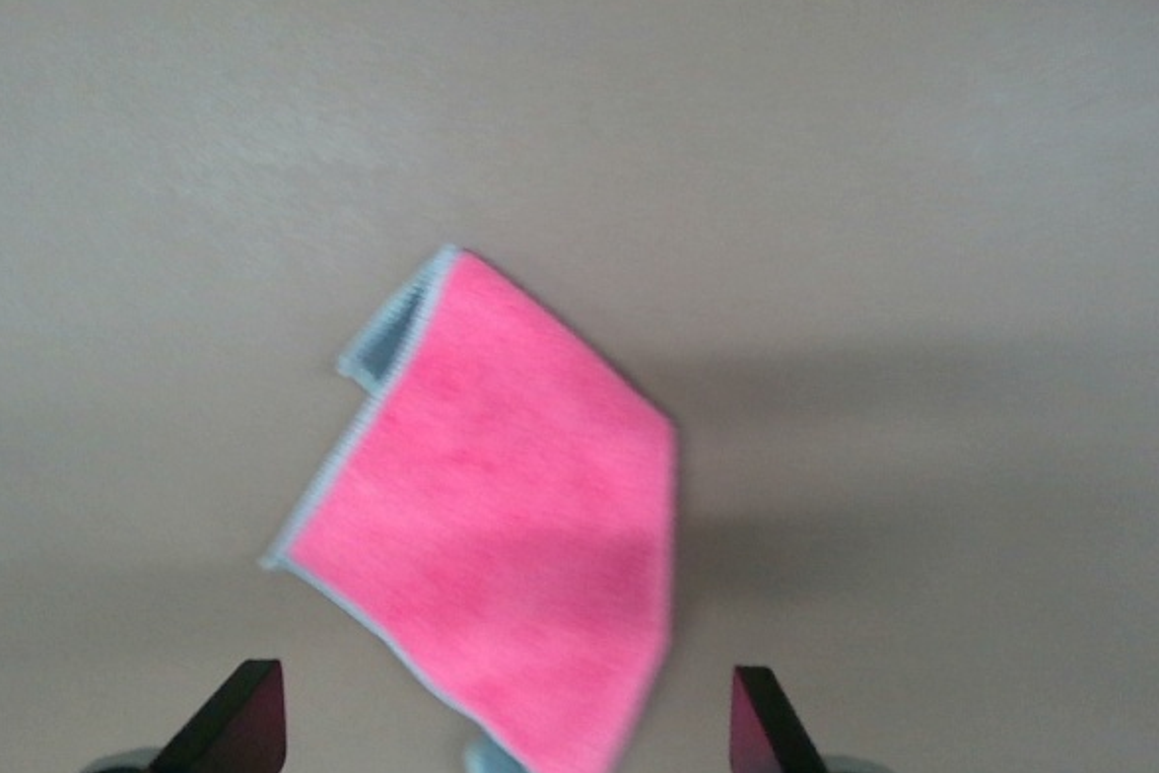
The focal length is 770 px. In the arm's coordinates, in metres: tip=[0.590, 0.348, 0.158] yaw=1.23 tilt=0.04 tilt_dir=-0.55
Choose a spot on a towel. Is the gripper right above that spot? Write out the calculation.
Towel: pixel (487, 517)
Where the gripper would land: (537, 492)
Gap right in the picture ≈ -0.021 m
Gap up in the picture ≈ -0.012 m
Picture right, in the arm's axes = (cos(yaw), sin(yaw)) = (cos(1.23), sin(1.23)) = (0.334, 0.942)
Picture up, in the arm's axes = (-sin(yaw), cos(yaw)) = (-0.942, 0.334)
Move = gap right * picture right + gap up * picture up = -0.021 * (0.334, 0.942) + (-0.012) * (-0.942, 0.334) = (0.004, -0.024) m
New position = tip + move = (0.590, 0.348) + (0.004, -0.024) = (0.594, 0.324) m
Distance to move = sqrt(0.004^2 + (-0.024)^2) = 0.024 m
Lined up (within 0.02 m)? 0.024 >= 0.02, so no
